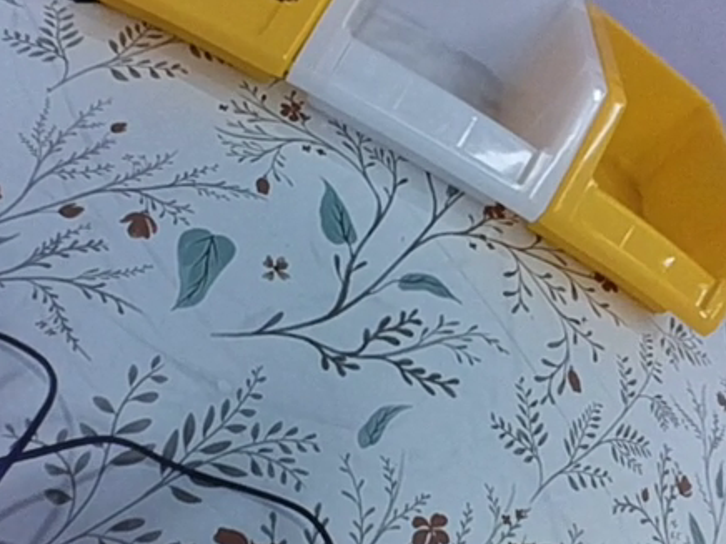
What is the distance between the camera and the spot at [122, 138], in cm? Just the number. Answer: 19.8
Give me the depth of the spot at [10, 218]. In cm, please. Just the number. Answer: 16.0
The spot at [280, 112] or the spot at [260, 438], which one's closer? Answer: spot at [260, 438]
What's the additional depth of the spot at [518, 272] compared with the spot at [452, 371], in cm? Just the number. Answer: 5.0
Guess how far the spot at [606, 250] is from the lens. In cm, please. Just the number. Answer: 24.0
